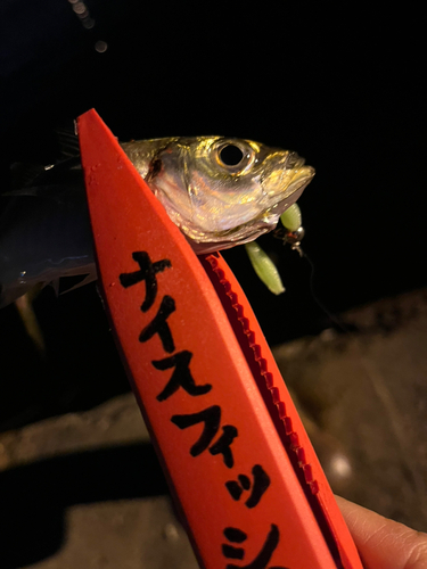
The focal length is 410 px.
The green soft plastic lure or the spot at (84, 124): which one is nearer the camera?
The spot at (84, 124) is closer.
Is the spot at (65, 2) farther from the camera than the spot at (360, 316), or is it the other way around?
The spot at (360, 316) lies farther out.
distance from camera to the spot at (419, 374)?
16.9 centimetres.
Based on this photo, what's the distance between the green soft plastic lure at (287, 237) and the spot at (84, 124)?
Best guess: 6.5 centimetres.
